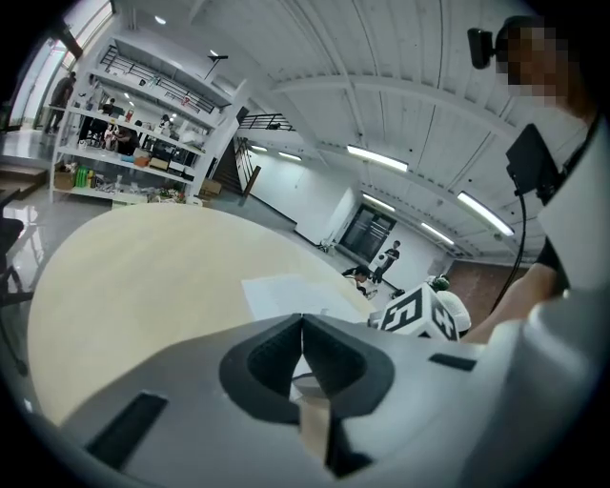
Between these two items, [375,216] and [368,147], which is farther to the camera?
[375,216]

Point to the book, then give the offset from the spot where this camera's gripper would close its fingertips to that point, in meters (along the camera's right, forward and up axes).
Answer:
[286,291], offset (-0.054, 0.279, -0.080)

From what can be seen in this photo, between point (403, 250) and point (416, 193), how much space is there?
232.3cm

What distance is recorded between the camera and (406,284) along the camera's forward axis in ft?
15.188

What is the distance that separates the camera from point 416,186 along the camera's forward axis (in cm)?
282.4

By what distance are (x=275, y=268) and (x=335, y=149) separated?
3.972 m

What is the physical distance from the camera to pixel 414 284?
4.515 meters

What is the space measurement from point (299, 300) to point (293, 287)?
0.057m

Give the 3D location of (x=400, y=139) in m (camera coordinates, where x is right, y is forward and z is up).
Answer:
(1.674, 1.854, 1.785)

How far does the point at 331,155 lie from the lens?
3.958 meters

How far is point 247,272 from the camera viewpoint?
0.374m

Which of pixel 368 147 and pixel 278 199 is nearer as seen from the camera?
pixel 368 147

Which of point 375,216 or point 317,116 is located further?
point 375,216

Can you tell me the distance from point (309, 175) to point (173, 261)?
5309 mm

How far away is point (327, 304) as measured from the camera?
425 mm

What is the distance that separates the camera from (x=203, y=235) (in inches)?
16.03

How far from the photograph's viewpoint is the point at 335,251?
5.106m

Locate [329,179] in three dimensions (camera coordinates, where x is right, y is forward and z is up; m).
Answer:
(0.896, 4.598, 2.181)
